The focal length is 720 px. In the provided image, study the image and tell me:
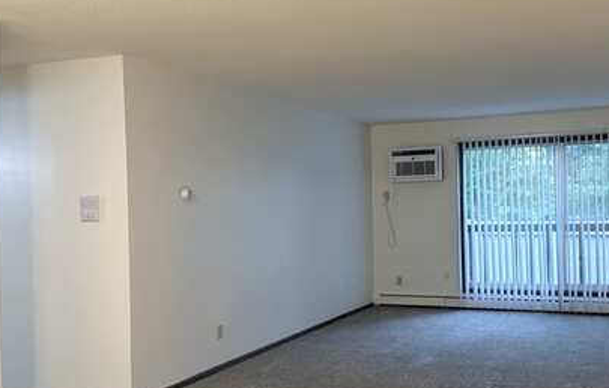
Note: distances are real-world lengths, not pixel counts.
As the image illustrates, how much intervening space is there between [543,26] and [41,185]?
11.1ft

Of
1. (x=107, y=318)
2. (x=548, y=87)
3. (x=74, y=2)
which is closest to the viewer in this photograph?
(x=74, y=2)

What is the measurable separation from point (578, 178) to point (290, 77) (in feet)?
12.6

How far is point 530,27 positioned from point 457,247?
4.54 meters

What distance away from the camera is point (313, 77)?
18.6ft

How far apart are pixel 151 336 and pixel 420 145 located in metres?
4.68

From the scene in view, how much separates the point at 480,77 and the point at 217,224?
94.5 inches

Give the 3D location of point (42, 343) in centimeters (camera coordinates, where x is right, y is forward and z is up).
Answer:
(-176, 492, -101)

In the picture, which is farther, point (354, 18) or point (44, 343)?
point (44, 343)

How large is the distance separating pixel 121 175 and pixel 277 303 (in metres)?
2.29

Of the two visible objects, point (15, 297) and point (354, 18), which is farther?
point (15, 297)

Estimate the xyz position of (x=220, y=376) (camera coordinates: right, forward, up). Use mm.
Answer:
(-628, 5370, -1370)

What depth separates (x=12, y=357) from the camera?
16.5 ft

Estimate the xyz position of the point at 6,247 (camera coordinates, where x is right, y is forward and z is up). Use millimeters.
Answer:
(-2035, 5037, -369)

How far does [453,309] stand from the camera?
8.29 meters

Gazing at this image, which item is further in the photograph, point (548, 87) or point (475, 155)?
point (475, 155)

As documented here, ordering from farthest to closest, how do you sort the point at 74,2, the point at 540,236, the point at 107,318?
the point at 540,236, the point at 107,318, the point at 74,2

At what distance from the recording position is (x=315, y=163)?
7374 mm

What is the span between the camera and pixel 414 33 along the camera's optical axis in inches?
168

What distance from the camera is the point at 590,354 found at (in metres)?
5.74

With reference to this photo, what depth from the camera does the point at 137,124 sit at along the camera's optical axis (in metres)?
4.83

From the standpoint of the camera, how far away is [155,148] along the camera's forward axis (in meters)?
4.99

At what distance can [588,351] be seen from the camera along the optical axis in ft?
19.2
